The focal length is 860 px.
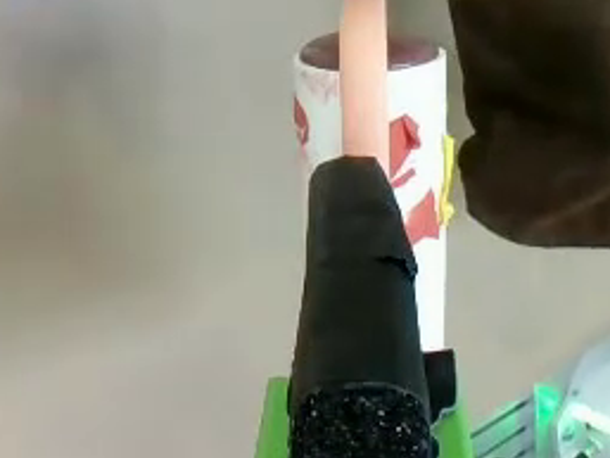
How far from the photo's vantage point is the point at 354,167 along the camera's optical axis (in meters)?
0.186

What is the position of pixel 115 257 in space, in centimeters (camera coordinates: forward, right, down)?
(38.0, -8.5, 1.3)

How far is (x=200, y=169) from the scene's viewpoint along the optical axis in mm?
400

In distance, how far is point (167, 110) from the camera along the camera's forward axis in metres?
0.383

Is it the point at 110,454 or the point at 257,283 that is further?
the point at 257,283

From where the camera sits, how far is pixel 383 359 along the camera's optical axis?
12.5 centimetres

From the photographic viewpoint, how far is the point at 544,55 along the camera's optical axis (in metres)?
0.386

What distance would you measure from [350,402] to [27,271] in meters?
0.267

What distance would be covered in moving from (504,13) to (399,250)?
0.874 ft

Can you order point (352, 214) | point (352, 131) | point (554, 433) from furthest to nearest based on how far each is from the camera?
1. point (554, 433)
2. point (352, 131)
3. point (352, 214)

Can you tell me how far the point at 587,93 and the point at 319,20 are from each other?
14.0 cm

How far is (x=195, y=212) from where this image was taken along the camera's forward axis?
1.319ft

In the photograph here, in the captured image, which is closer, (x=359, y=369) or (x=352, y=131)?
(x=359, y=369)

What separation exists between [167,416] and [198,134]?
13.9cm

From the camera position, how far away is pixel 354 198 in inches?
6.86

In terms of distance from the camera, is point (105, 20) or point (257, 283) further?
point (257, 283)

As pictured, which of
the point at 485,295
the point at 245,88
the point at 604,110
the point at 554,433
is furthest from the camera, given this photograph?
the point at 554,433

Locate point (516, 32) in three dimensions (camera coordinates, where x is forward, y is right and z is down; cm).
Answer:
(39.0, 10.0, -9.1)

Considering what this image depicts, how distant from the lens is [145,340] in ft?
1.305

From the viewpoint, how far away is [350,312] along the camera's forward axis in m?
0.137

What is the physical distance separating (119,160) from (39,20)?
0.072m

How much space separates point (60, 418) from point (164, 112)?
0.484ft

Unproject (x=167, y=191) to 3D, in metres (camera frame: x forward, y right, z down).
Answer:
(0.391, -0.063, -0.017)
